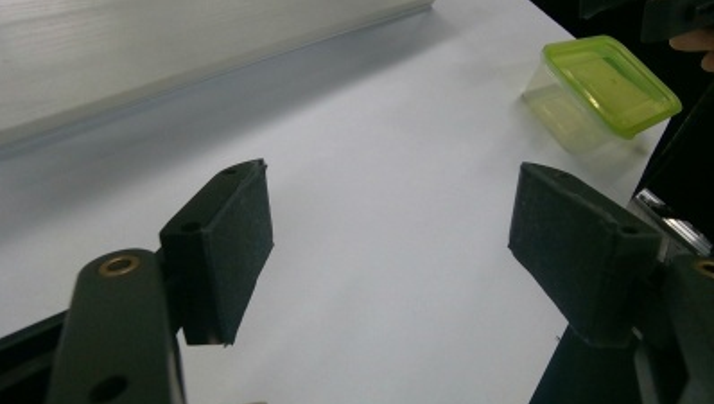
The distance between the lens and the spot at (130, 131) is 22.2 cm.
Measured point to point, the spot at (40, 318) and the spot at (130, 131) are 10.6 cm apart.
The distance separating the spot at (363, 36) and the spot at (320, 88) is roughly 9.2 cm.
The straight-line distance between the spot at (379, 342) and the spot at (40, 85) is 22.4 cm.
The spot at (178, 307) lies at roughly 7.7 cm from the camera.
